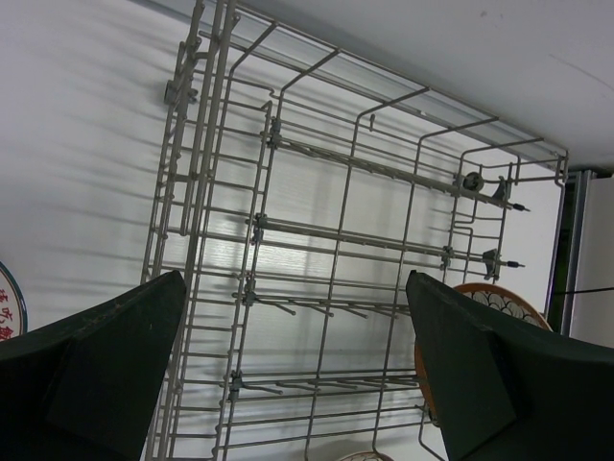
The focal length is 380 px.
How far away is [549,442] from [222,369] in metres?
0.430

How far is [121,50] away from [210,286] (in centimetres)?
27.5

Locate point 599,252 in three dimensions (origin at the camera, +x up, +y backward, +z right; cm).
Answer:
(-5.1, -89.0, 69.0)

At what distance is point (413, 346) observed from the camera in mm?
590

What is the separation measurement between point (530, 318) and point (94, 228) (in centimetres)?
50.4

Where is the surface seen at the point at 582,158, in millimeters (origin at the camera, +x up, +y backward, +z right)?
(170, -880, 644)

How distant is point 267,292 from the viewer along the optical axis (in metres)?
0.475

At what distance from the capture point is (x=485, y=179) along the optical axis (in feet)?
2.123

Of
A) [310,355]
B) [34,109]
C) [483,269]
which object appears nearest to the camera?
[34,109]

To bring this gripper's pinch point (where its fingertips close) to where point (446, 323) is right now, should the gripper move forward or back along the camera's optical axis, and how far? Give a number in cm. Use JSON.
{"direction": "back", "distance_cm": 4.3}

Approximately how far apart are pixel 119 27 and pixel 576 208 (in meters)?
1.035

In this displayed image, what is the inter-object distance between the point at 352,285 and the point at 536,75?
41.4 centimetres

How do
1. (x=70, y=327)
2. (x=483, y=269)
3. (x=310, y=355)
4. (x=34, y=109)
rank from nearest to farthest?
1. (x=70, y=327)
2. (x=34, y=109)
3. (x=310, y=355)
4. (x=483, y=269)

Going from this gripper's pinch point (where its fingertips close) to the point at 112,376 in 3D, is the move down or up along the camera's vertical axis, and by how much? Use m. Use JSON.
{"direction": "down", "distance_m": 0.018}

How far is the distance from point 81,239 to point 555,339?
424 mm

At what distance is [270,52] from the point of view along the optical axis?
47.5 centimetres

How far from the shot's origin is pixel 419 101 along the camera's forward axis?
0.588 meters

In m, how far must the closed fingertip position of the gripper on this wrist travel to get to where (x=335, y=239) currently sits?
0.366

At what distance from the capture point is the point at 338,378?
0.516 meters

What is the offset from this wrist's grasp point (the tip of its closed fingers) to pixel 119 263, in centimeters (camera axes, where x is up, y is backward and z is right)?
(-1.7, -25.5, -20.0)

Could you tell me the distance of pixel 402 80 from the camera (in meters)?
0.580

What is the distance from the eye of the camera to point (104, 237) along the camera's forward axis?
0.397m

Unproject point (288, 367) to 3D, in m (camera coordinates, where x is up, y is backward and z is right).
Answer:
(-0.179, -0.491, -0.029)

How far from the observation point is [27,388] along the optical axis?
0.066m

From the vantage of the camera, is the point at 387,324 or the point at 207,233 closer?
the point at 207,233

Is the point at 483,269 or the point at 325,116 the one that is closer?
the point at 325,116

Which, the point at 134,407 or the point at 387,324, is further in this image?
the point at 387,324
